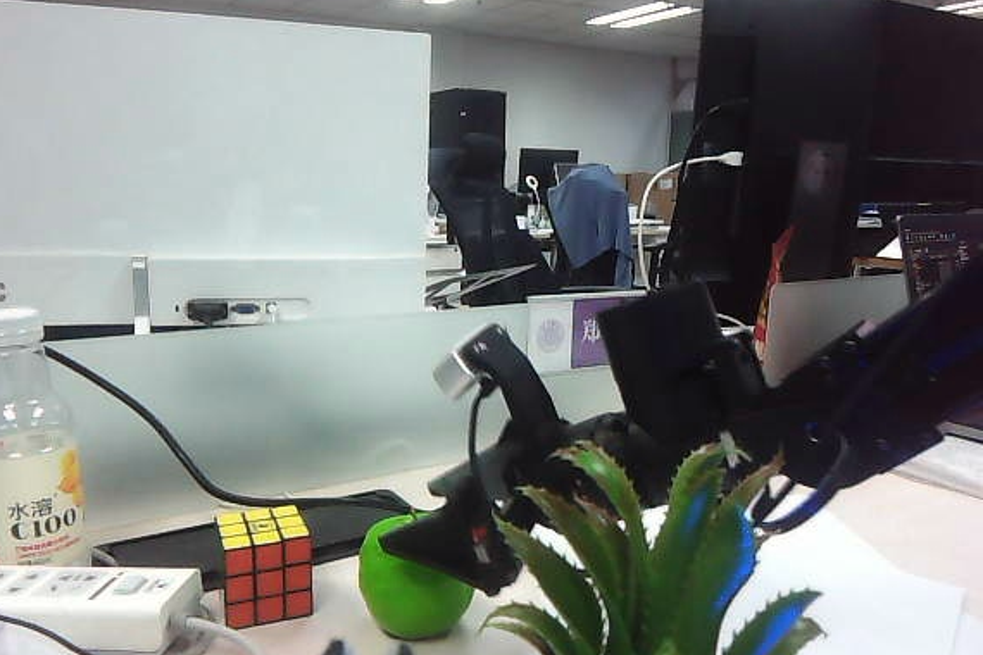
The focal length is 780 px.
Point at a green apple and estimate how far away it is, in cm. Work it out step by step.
Location: (414, 602)
Edge pixels: (366, 536), (445, 631)
Size in pixels = √((445 − 366)² + (631 − 536)²) = 124 px
Actual size ≈ 7.8 cm
Depth = focal length × actual size ÷ size in pixels = 780 × 7.8 ÷ 124 = 49.1 cm
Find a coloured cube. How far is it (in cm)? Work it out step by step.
Location: (268, 545)
Edge pixels: (261, 509), (272, 621)
Size in pixels = √((272 − 261)² + (621 − 509)²) = 113 px
Actual size ≈ 7.6 cm
Depth = focal length × actual size ÷ size in pixels = 780 × 7.6 ÷ 113 = 52.5 cm
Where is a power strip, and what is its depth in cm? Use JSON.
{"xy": [114, 611], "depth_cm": 46.0}
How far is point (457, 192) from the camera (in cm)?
267.1
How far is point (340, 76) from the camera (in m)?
0.840
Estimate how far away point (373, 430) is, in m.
0.787
